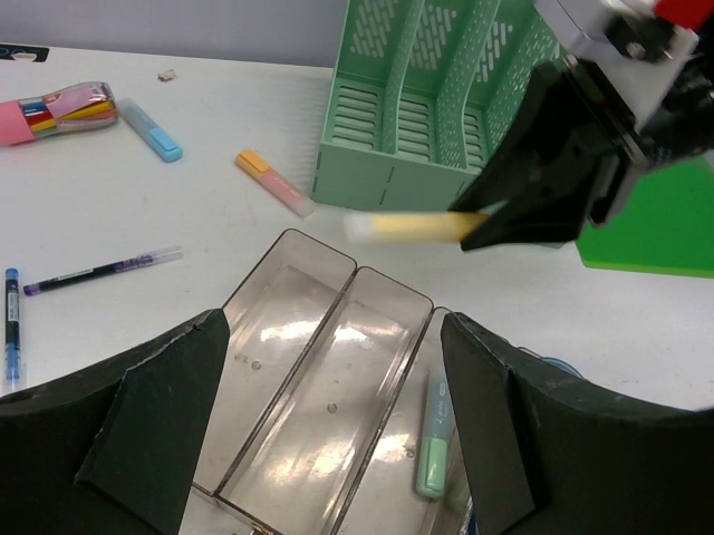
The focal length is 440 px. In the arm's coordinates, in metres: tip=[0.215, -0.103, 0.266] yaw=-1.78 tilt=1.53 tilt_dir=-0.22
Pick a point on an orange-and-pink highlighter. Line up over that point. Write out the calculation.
Orange-and-pink highlighter: at (249, 161)
Where the gripper would land: (274, 478)
Gap right in the image ≈ -0.068 m
Gap up in the image ≈ 0.342 m
Image right, in the arm's axes = (cos(yaw), sin(yaw)) = (cos(-1.78), sin(-1.78)) = (-0.208, -0.978)
Image up, in the arm's axes = (-sin(yaw), cos(yaw)) = (0.978, -0.208)
Move = gap right * image right + gap up * image up = -0.068 * (-0.208, -0.978) + 0.342 * (0.978, -0.208) = (0.349, -0.005) m
New position = tip + move = (0.215, -0.103) + (0.349, -0.005) = (0.564, -0.108) m
Length of the move = sqrt(0.349^2 + (-0.005)^2) = 0.349 m
Already lined up (within 0.02 m)? 0.349 >= 0.02, so no
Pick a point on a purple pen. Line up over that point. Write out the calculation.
Purple pen: at (160, 256)
Where the gripper would land: (274, 478)
Gap right in the image ≈ -0.137 m
Gap up in the image ≈ 0.202 m
Image right, in the arm's axes = (cos(yaw), sin(yaw)) = (cos(-1.78), sin(-1.78)) = (-0.208, -0.978)
Image up, in the arm's axes = (-sin(yaw), cos(yaw)) = (0.978, -0.208)
Move = gap right * image right + gap up * image up = -0.137 * (-0.208, -0.978) + 0.202 * (0.978, -0.208) = (0.226, 0.092) m
New position = tip + move = (0.215, -0.103) + (0.226, 0.092) = (0.441, -0.011) m
Length of the move = sqrt(0.226^2 + 0.092^2) = 0.244 m
Already lined up (within 0.02 m)? 0.244 >= 0.02, so no
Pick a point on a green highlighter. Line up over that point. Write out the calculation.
Green highlighter: at (437, 431)
Where the gripper would land: (274, 478)
Gap right in the image ≈ 0.134 m
Gap up in the image ≈ 0.040 m
Image right, in the arm's axes = (cos(yaw), sin(yaw)) = (cos(-1.78), sin(-1.78)) = (-0.208, -0.978)
Image up, in the arm's axes = (-sin(yaw), cos(yaw)) = (0.978, -0.208)
Move = gap right * image right + gap up * image up = 0.134 * (-0.208, -0.978) + 0.040 * (0.978, -0.208) = (0.011, -0.139) m
New position = tip + move = (0.215, -0.103) + (0.011, -0.139) = (0.226, -0.242) m
Length of the move = sqrt(0.011^2 + (-0.139)^2) = 0.139 m
Already lined up (within 0.02 m)? 0.139 >= 0.02, so no
